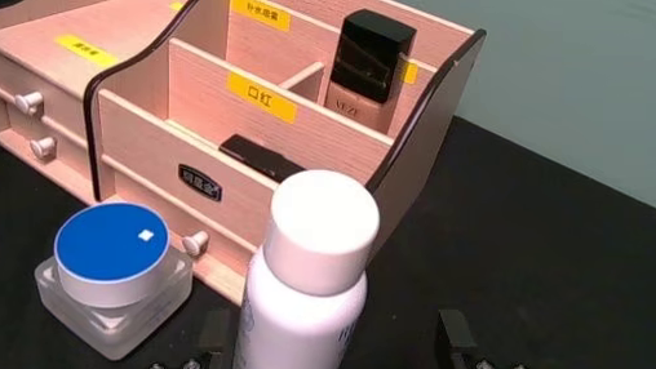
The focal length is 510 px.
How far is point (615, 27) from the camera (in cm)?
42.2
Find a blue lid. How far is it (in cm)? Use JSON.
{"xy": [109, 241], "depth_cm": 24.8}
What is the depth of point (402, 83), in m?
0.308
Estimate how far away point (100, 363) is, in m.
0.253
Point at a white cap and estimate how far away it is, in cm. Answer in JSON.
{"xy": [323, 226], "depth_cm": 15.4}
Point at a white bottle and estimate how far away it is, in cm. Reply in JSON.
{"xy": [304, 301], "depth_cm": 16.2}
